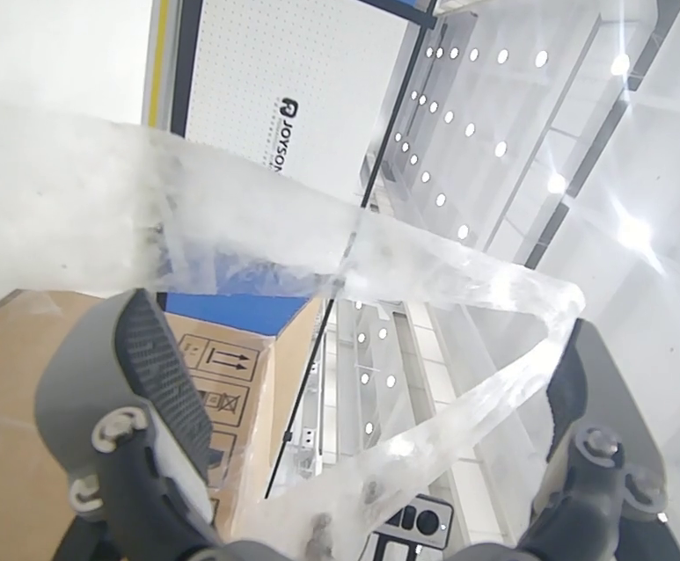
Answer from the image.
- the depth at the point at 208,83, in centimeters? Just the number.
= 210.4
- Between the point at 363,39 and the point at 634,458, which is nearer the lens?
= point at 634,458
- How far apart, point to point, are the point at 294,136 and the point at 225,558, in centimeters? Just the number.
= 230.2
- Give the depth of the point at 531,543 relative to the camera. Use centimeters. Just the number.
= 6.7
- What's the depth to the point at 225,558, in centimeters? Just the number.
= 6.4
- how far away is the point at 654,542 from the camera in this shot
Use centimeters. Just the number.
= 6.8
